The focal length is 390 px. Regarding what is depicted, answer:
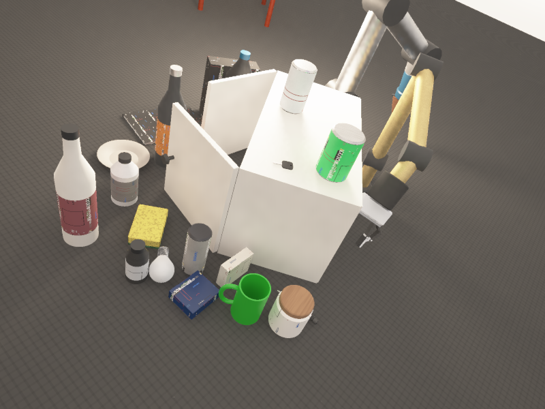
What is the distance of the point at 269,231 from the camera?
0.90m

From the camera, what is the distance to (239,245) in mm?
952

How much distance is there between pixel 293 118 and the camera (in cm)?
100.3

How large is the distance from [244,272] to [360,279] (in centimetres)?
31.7

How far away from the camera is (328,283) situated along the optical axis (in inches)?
39.67

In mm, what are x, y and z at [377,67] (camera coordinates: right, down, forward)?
(604, -784, 2232)

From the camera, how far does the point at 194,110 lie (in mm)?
1424

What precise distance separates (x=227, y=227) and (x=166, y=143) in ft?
1.15

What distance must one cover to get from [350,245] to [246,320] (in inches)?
16.60

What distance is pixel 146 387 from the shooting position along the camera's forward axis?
28.36 inches

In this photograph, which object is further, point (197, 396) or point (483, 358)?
point (483, 358)

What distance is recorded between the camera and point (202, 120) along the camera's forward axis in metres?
1.10

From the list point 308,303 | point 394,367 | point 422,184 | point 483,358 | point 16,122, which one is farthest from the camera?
point 422,184

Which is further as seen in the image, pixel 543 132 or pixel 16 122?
pixel 543 132

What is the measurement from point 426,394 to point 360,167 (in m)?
0.53

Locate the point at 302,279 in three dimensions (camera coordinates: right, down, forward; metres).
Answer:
(0.078, 0.191, 0.997)

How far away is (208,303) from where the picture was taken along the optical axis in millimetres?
860
